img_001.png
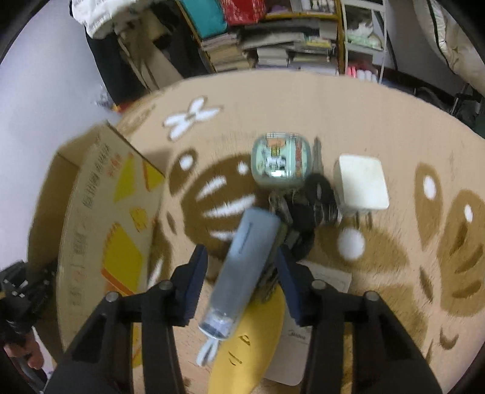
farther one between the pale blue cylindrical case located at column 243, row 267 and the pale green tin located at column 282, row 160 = the pale green tin
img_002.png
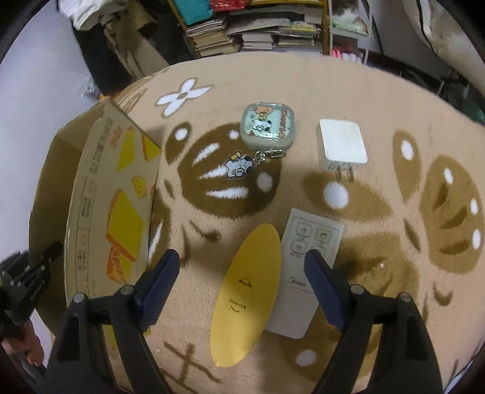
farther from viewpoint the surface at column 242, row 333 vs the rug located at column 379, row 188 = the rug located at column 379, row 188
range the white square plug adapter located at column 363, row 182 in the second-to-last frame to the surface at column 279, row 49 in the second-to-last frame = 89 cm
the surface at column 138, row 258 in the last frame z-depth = 17 cm
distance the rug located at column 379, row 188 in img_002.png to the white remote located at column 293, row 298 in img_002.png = 13 cm
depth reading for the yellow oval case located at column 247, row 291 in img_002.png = 14 cm
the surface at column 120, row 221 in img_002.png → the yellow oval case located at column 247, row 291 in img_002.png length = 13 cm
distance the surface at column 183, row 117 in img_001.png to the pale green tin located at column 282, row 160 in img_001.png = 20 cm
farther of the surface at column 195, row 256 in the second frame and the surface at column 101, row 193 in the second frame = the surface at column 195, row 256 in the second frame
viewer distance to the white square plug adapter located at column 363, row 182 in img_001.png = 13 cm
